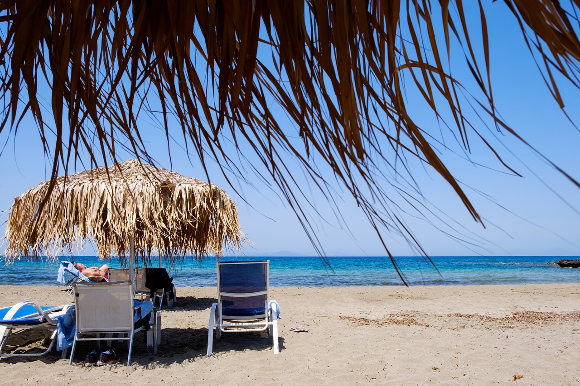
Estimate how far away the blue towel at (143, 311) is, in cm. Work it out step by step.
Opposite edges: (134, 299), (134, 322)
Actual size ≈ 25.0 cm
Size in pixels = 322 - 299 = 23 px
Focal length ≈ 420 px
Depth = focal length × actual size / size in pixels = 420 × 25.0 / 23 = 456.5 cm
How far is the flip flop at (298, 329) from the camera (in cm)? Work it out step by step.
Opposite edges: (290, 329), (307, 329)
Actual size ≈ 23.4 cm
Size in pixels = 307 - 290 = 17 px
Depth = focal length × actual size / size in pixels = 420 × 23.4 / 17 = 578.1 cm
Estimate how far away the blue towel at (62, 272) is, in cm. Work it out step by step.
Opposite edges: (65, 261), (60, 283)
Actual size ≈ 31.2 cm
Size in pixels = √((65 - 60)² + (283 - 261)²) = 23 px
Depth = focal length × actual size / size in pixels = 420 × 31.2 / 23 = 569.7 cm
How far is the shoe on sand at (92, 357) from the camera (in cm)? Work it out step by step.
Opposite edges: (95, 347), (89, 366)
Actual size ≈ 20.0 cm
Size in pixels = √((95 - 89)² + (366 - 347)²) = 20 px
Depth = focal length × actual size / size in pixels = 420 × 20.0 / 20 = 420.0 cm
